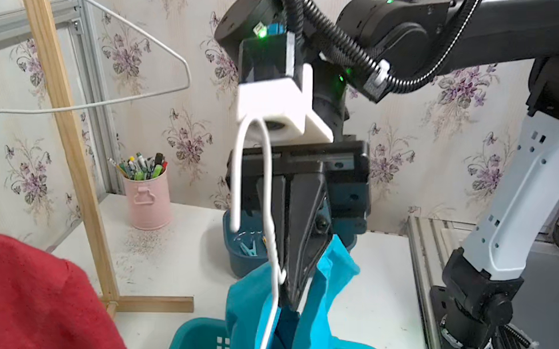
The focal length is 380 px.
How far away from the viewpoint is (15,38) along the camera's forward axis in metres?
0.670

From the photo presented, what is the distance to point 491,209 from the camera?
0.510 meters

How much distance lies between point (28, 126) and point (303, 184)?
679 millimetres

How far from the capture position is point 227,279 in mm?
691

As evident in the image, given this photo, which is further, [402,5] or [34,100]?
[34,100]

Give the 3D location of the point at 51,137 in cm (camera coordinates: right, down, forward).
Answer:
(-47.5, -7.1, 77.1)

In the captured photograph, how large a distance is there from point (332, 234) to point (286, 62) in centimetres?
11.3

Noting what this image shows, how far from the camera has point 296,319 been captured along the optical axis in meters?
0.243

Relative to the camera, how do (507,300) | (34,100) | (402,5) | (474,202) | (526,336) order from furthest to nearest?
(474,202) > (34,100) > (526,336) > (507,300) > (402,5)

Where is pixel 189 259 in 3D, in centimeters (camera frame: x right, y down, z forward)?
(-17.9, 15.8, 73.0)

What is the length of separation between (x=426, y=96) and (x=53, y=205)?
78.9cm

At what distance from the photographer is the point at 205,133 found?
89.7cm

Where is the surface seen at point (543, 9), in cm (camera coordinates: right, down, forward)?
(20.6, -11.9, 34.0)

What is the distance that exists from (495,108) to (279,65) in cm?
69.8

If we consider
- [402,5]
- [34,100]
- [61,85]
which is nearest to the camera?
[402,5]

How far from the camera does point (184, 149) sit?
3.027 feet

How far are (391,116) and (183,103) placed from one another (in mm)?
448

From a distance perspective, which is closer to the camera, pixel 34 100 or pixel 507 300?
pixel 507 300

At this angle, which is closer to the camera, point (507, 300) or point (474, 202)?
point (507, 300)

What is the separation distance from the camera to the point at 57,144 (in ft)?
2.580

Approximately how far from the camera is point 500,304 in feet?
1.728

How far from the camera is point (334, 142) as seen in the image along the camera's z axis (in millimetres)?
275

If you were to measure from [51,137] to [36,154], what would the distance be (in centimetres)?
5.3
